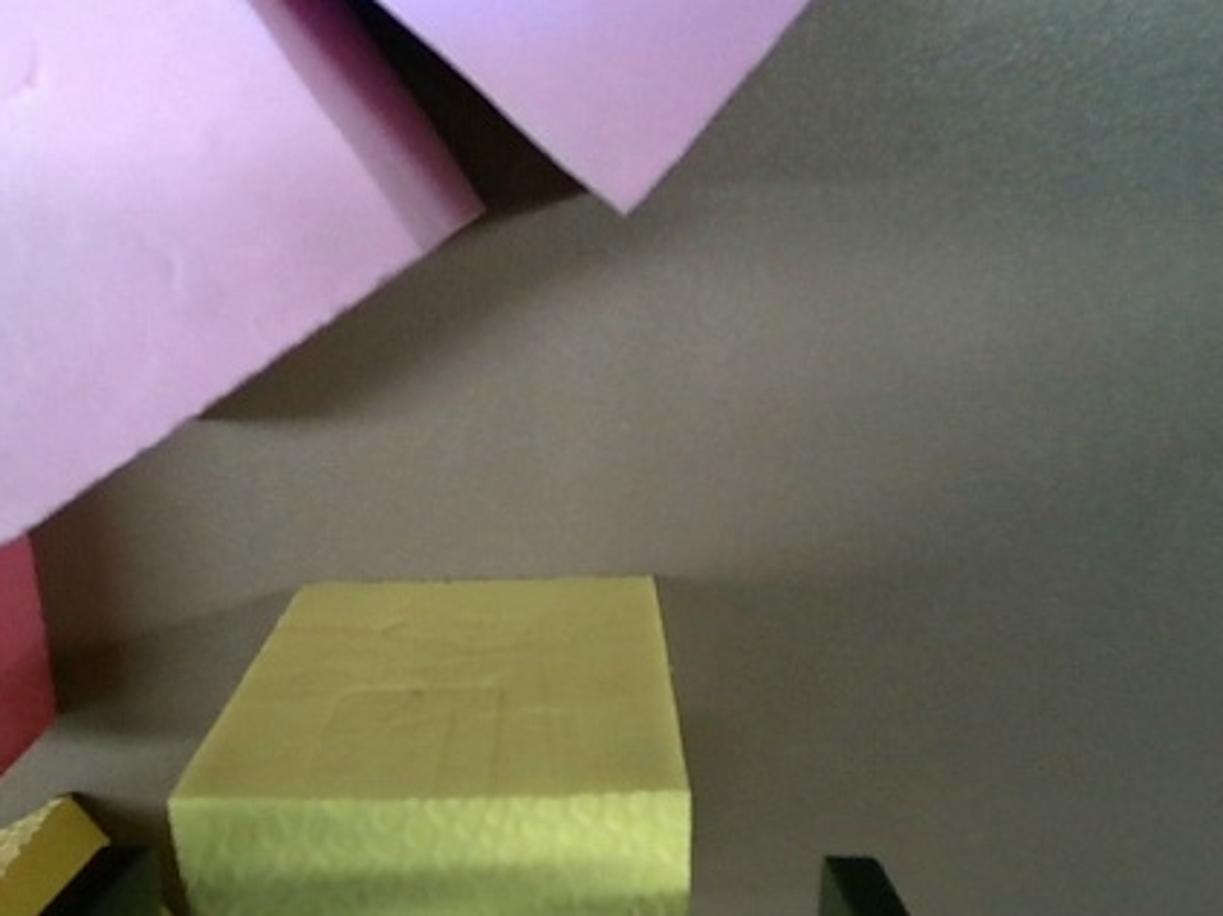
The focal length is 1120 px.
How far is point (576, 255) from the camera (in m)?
0.170
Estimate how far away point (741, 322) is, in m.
0.172
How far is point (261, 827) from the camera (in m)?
0.129
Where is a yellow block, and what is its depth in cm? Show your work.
Pixel: (432, 822)
Opposite edges: (183, 874), (686, 874)
Span in the image = 686 - 183 = 503 px
Actual span ≈ 5.9 cm
Depth = focal length * actual span / span in the image = 1120 * 5.9 / 503 = 13.1 cm
